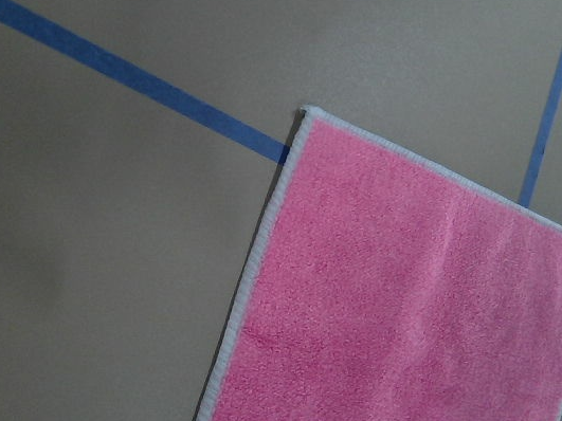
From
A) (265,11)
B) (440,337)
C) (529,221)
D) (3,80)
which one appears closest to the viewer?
(3,80)

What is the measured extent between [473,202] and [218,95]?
16.5 centimetres

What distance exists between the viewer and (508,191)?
1.009 ft

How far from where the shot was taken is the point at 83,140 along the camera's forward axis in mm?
209

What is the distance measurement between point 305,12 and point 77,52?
113mm

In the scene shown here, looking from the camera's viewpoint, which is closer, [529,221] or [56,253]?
[56,253]

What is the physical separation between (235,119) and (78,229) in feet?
0.286

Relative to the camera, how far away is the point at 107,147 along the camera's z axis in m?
0.213

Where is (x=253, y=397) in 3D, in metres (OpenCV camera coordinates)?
(-0.013, 0.091, 0.239)

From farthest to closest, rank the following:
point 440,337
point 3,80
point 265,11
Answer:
point 440,337
point 265,11
point 3,80

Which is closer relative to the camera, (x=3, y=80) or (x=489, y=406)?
(x=3, y=80)

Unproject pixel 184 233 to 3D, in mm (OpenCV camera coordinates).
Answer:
(-45, 11, 227)

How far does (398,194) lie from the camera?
272 millimetres

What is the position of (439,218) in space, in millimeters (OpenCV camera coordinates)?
(91, 5, 284)

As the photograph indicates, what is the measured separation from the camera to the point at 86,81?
209 mm

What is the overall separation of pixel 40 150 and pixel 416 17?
8.26 inches

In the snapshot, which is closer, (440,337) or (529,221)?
(440,337)

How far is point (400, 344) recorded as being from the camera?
27.1 centimetres

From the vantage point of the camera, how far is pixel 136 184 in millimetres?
218

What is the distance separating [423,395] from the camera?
277mm

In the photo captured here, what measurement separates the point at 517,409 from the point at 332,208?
18.2 cm

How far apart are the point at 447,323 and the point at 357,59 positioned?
0.158m

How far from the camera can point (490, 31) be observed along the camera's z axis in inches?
11.82
